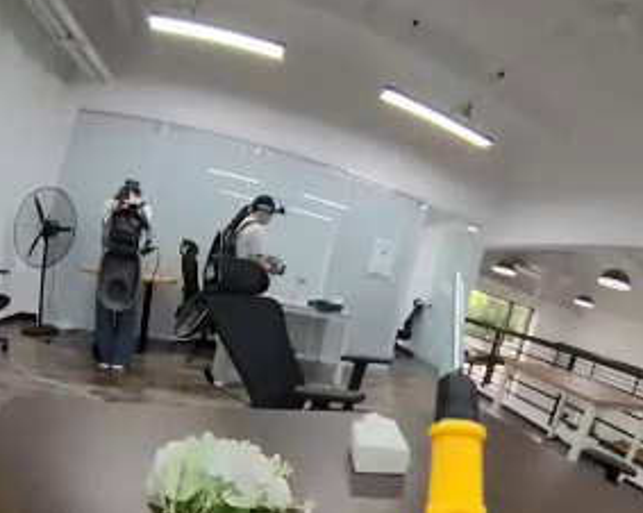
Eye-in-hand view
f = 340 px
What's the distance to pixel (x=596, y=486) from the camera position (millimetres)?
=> 438 mm
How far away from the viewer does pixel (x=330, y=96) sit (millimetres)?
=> 4279 mm
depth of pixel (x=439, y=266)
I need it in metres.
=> 5.032 m
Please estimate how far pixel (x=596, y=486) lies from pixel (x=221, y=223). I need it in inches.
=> 156.3 in
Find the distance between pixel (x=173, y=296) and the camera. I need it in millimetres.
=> 3746 mm
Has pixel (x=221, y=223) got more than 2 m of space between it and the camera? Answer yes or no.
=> yes
